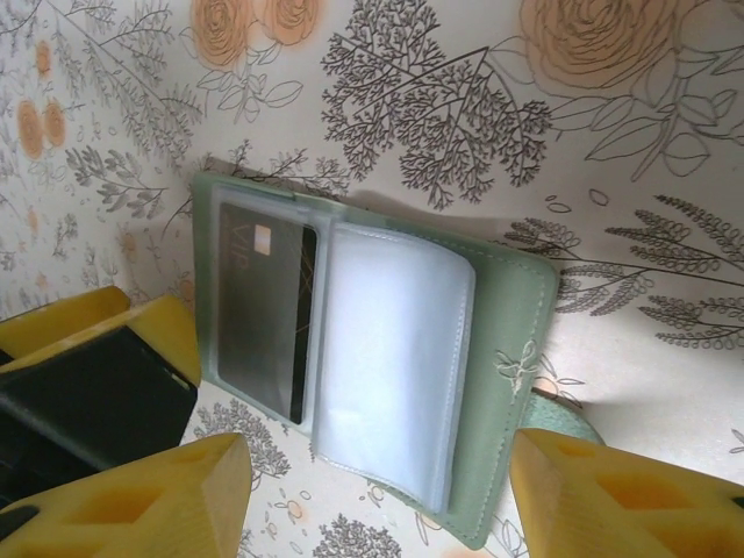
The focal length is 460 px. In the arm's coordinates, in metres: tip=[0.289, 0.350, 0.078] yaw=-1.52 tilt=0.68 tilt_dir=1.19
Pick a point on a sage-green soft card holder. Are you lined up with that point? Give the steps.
Sage-green soft card holder: pixel (515, 281)
Going straight down, the gripper lands at: (497, 362)
Gap right in the picture ~ 0.005 m
Gap up in the picture ~ 0.026 m
Picture right, in the arm's axes = (cos(yaw), sin(yaw)) = (cos(-1.52), sin(-1.52)) = (0.051, -0.999)
Picture up, in the arm's axes = (-sin(yaw), cos(yaw)) = (0.999, 0.051)
Move = gap right * picture right + gap up * picture up = 0.005 * (0.051, -0.999) + 0.026 * (0.999, 0.051) = (0.026, -0.004) m
Goal = tip + move = (0.289, 0.350) + (0.026, -0.004) = (0.315, 0.346) m
Length of the move = sqrt(0.026**2 + (-0.004)**2) = 0.026 m
Lined up (within 0.02 m)? 0.026 >= 0.02, so no
